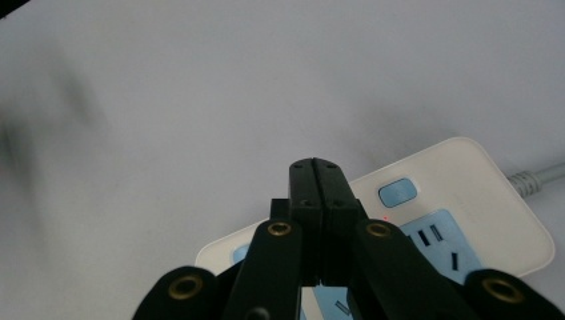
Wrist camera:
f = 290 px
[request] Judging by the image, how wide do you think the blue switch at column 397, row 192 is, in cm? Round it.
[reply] 1 cm
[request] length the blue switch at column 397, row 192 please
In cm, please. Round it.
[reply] 2 cm
